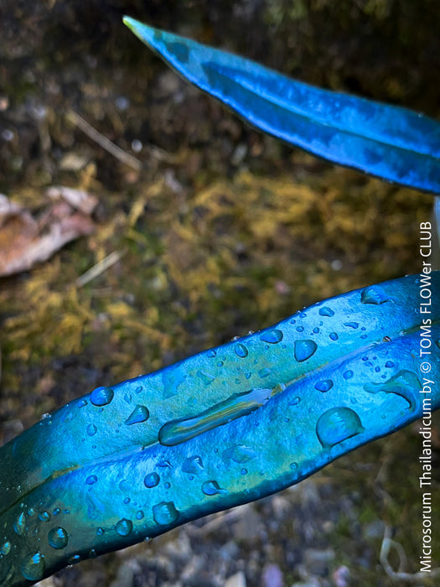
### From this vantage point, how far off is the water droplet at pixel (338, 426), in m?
The depth is 0.123 metres.

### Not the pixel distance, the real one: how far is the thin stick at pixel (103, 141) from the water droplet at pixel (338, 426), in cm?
roughly 14.9 centimetres

